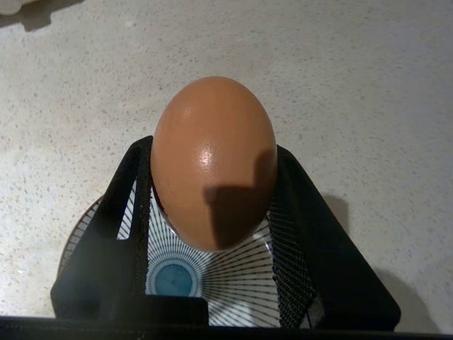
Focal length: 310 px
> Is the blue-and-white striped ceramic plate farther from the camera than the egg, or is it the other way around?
blue-and-white striped ceramic plate
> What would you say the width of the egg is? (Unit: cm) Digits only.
3.9
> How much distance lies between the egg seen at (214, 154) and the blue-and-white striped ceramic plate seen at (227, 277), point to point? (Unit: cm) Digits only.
20.2
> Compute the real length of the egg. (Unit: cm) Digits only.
5.5
